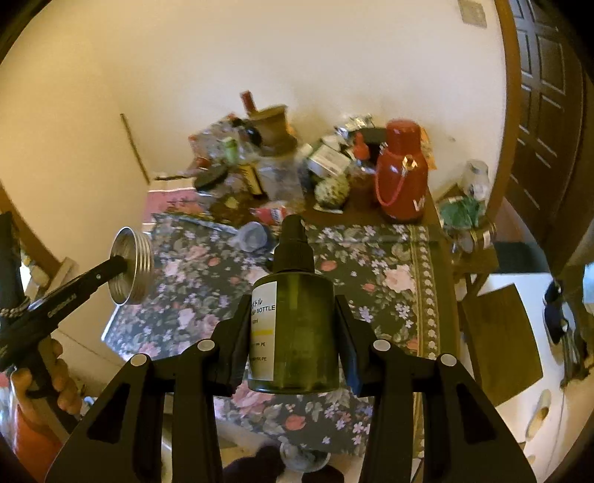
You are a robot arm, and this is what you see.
(1) How far is the surface at (182, 369) from the surface at (365, 311)? [cm]
Solution: I'd say 31.8 cm.
(2) does the camera sit more than 3 cm from the surface at (182, 369)
Reply YES or NO.
Solution: YES
(3) Find the depth of the surface at (183, 220). [cm]
Solution: The surface at (183, 220) sits about 55.6 cm away.
(4) Please report the distance between the lens and the surface at (157, 156). [cm]
Solution: About 90.4 cm from the camera.
(5) In this image, is the surface at (289, 77) over 100 cm away from the camera? Reply YES or NO.
Solution: NO
(6) Which is farther away in this picture, the surface at (362, 336) or the surface at (409, 99)?
Solution: My answer is the surface at (409, 99).
(7) Report the depth value at the surface at (365, 311). [cm]
Solution: That's 33.3 cm.
